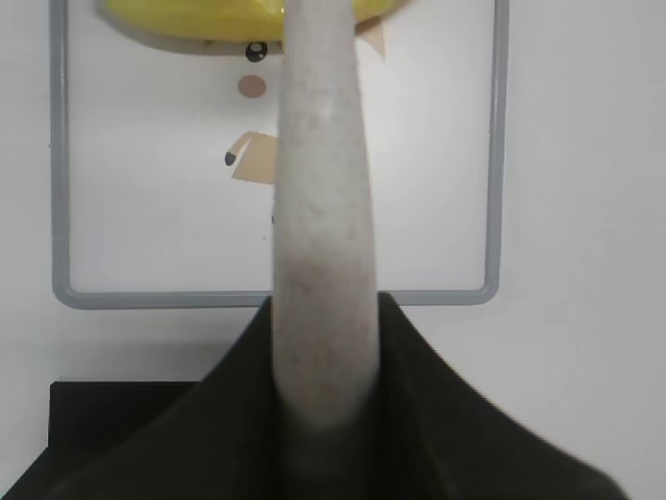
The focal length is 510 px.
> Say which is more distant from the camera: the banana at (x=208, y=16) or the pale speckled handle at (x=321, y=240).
It would be the banana.
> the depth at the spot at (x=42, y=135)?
It's 24.5 centimeters away.
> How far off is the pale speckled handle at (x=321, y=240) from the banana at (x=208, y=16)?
Roughly 17.3 centimeters.
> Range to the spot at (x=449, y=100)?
26.0 centimeters or so.
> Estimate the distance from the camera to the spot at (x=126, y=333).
About 25.7 centimeters.
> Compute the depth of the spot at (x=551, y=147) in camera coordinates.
Approximately 27.5 centimeters.
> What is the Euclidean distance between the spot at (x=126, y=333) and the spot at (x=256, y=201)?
They're about 9.3 centimeters apart.
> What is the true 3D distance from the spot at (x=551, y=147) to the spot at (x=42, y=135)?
About 25.7 centimeters apart.
